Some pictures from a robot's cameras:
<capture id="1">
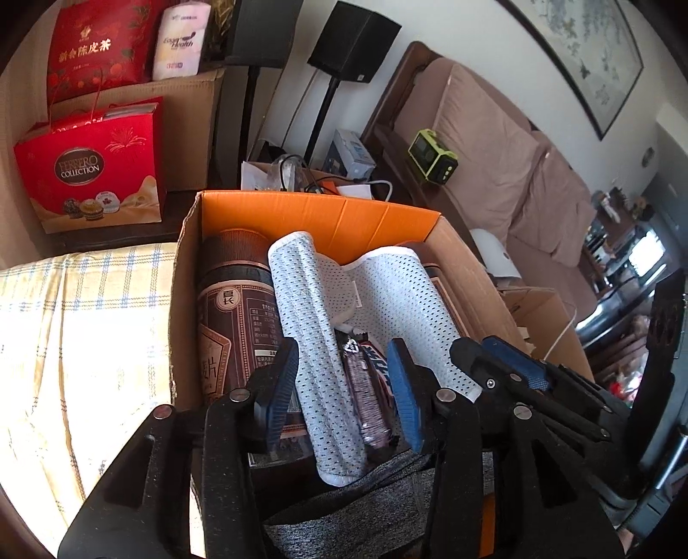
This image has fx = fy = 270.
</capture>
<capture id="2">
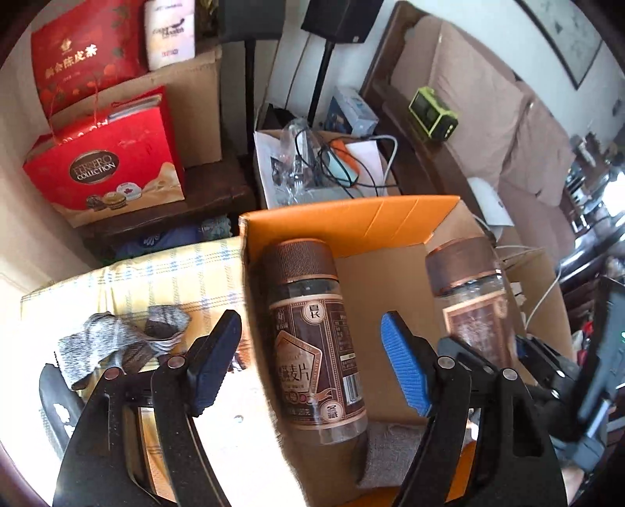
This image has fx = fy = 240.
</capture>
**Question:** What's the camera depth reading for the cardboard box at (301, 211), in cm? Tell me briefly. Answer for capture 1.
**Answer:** 20.4 centimetres from the camera.

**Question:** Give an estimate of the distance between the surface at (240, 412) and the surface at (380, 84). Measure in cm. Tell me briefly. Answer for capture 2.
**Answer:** approx 91.2 centimetres

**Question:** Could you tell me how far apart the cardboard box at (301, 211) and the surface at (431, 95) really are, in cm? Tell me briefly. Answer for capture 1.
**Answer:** ~73.3 centimetres

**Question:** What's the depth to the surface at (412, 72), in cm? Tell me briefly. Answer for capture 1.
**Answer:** That's 66.7 centimetres.

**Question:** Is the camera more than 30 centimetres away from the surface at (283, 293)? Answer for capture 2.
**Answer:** no

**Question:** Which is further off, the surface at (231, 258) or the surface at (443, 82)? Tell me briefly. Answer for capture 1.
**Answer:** My answer is the surface at (443, 82).

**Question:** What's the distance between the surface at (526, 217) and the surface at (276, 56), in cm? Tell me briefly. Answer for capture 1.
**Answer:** I'd say 117.3 centimetres.

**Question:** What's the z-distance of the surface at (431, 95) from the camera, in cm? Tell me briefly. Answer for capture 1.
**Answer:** That's 64.1 centimetres.

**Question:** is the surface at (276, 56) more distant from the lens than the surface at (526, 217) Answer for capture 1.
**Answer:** no

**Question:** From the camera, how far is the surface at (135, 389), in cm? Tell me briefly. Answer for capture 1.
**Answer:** Depth: 14.4 centimetres.

